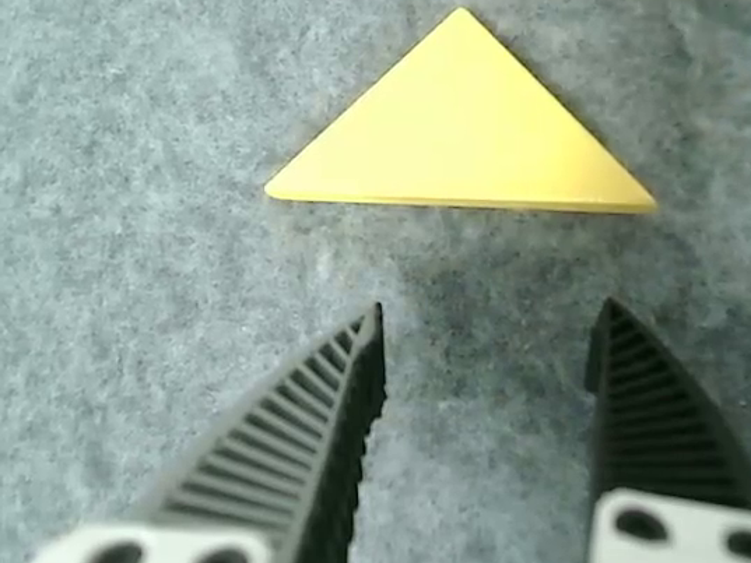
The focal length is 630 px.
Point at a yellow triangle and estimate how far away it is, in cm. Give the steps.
Pixel: (460, 122)
Endpoints: (460, 206), (468, 9)
Size in pixels = √((468 − 460)² + (206 − 9)²) = 197 px
Actual size ≈ 4.4 cm
Depth = focal length × actual size ÷ size in pixels = 630 × 4.4 ÷ 197 = 14.1 cm
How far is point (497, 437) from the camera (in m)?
0.131
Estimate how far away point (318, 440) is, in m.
0.091
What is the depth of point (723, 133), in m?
0.128
